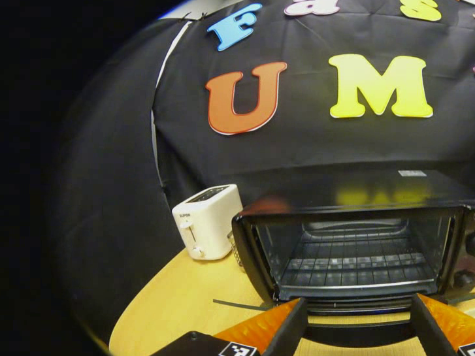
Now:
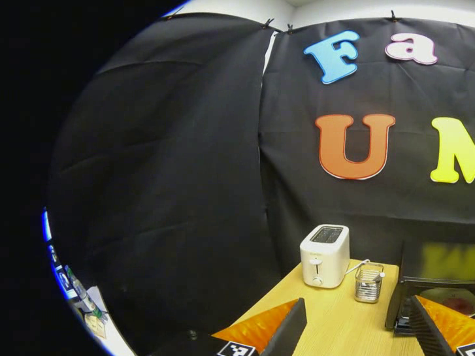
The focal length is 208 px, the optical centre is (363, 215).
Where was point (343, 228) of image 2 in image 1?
[230, 186]
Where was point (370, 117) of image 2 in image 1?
[260, 68]
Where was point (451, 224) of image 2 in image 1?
[365, 166]
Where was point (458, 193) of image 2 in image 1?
[368, 128]
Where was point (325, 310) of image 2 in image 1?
[206, 287]
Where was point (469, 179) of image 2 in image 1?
[379, 110]
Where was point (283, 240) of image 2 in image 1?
hidden
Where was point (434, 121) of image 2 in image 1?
[331, 59]
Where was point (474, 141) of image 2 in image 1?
[381, 72]
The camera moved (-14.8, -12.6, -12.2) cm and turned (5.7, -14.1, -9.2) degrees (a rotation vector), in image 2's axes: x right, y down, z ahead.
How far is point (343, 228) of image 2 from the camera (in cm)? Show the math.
Match in image 1: (230, 186)
Lens distortion: too large to triangulate
Depth by eye: about 64.8 cm
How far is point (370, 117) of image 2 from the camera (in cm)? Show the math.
Match in image 1: (260, 68)
Lens distortion: too large to triangulate
Depth by eye: about 66.6 cm
